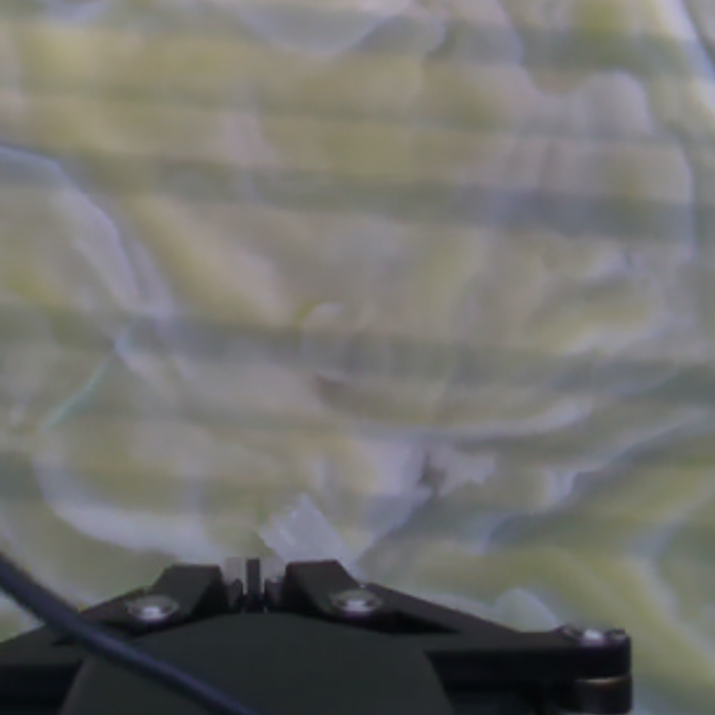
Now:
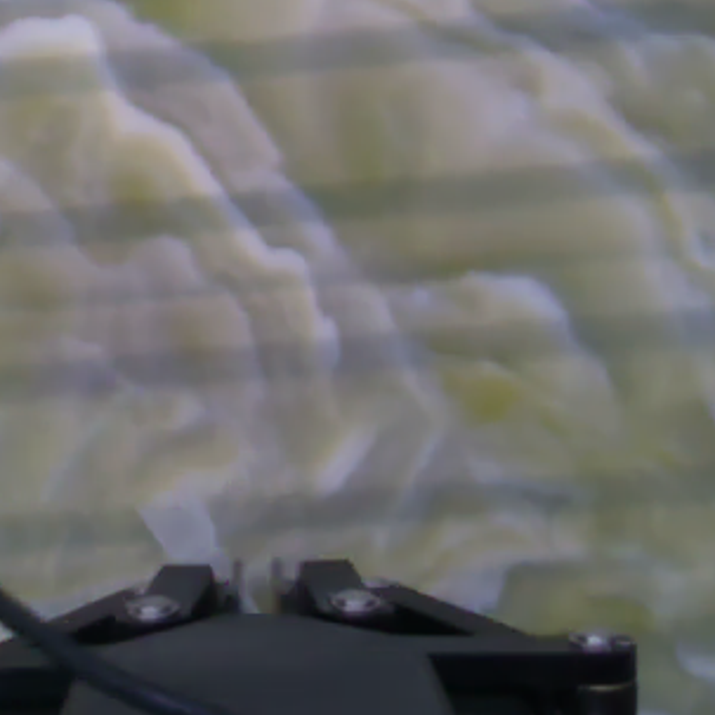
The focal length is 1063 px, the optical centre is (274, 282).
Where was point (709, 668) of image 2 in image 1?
out of view
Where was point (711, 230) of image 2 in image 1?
out of view
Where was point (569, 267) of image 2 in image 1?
out of view
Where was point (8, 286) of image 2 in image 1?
[444, 99]
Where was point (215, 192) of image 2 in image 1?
[686, 35]
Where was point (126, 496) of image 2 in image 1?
[526, 340]
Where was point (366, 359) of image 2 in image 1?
out of view
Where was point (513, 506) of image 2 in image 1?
out of view
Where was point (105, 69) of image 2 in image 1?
out of view
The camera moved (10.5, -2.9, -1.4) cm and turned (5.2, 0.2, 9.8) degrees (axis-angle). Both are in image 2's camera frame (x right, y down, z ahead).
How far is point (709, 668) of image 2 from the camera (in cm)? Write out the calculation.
Match in image 1: out of view, so can't triangulate
Estimated depth ≈ 27.9 cm
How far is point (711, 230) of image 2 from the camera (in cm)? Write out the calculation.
Match in image 1: out of view, so can't triangulate
Estimated depth ≈ 28.0 cm
